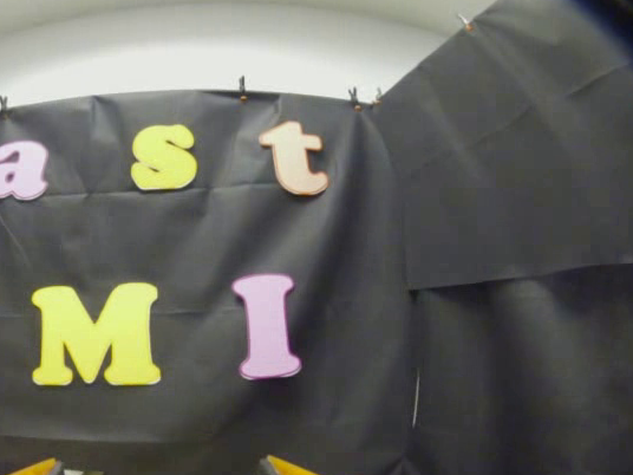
Input: Pixel (248, 84) and pixel (26, 122): which is further from the camera?
Output: pixel (248, 84)
Input: Which is the more distant of pixel (105, 403) and pixel (232, 267)?
Output: pixel (232, 267)
Input: Pixel (256, 174) — depth?
Output: 109.9 centimeters
Input: From this vantage point, how far off is pixel (19, 219)?
Output: 82.1 centimeters
Input: what is distance between pixel (256, 174) and pixel (232, 267)
Output: 33.5 centimeters
Input: How far does pixel (70, 53) lie from the point of view of this shot?
Output: 119.7 centimeters
Input: need distance pixel (26, 122) to pixel (105, 403)
Output: 108.5 centimeters
